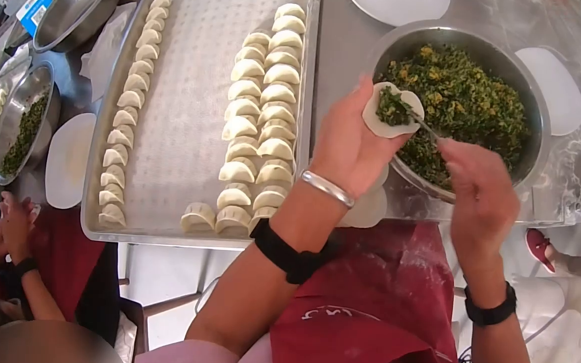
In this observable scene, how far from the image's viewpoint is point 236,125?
452mm

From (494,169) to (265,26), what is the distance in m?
0.461

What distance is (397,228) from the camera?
49.3 cm

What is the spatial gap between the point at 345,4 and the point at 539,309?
2.462 feet

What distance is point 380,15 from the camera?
1.525ft

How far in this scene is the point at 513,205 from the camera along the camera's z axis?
0.726ft

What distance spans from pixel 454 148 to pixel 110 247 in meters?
0.736

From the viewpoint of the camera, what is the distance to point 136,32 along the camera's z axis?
53.6 centimetres

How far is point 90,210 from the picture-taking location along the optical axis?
0.455 metres

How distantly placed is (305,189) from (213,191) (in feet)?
0.728

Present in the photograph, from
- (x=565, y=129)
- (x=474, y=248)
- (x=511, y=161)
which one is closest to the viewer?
(x=474, y=248)

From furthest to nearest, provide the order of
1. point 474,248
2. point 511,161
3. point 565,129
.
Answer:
1. point 565,129
2. point 511,161
3. point 474,248

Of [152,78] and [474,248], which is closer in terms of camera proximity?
[474,248]

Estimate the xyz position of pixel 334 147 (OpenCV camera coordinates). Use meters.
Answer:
(0.038, -0.030, 0.266)

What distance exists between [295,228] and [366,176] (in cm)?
8.0

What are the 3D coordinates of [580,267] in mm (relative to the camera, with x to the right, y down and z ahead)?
(1039, 295, 704)

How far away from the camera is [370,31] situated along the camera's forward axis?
1.608ft

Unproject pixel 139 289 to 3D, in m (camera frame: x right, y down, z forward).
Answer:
(-0.665, 0.433, 1.140)

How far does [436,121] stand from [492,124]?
0.086m

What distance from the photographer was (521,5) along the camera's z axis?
48.3 centimetres

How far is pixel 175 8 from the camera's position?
1.838 feet

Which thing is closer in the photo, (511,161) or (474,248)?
(474,248)
